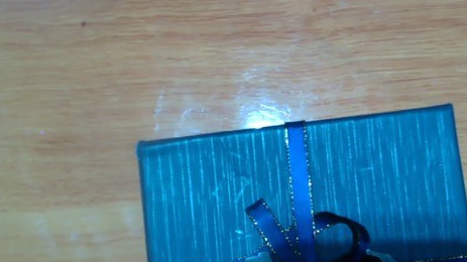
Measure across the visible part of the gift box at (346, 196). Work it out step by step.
Real size ≈ 14.7 cm
Endpoints: (144, 217), (463, 185)
Apparent size = √((463 − 144)² + (217 − 185)²) = 321 px
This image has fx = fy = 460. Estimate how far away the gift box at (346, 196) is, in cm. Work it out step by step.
Depth = focal length × real size ÷ apparent size = 460 × 14.7 ÷ 321 = 21.1 cm
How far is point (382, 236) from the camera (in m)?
0.206
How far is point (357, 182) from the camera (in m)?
0.209
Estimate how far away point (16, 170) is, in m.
0.304
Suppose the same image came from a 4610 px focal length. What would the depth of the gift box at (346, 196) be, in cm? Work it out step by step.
Depth = focal length × real size ÷ apparent size = 4610 × 14.7 ÷ 321 = 211.1 cm
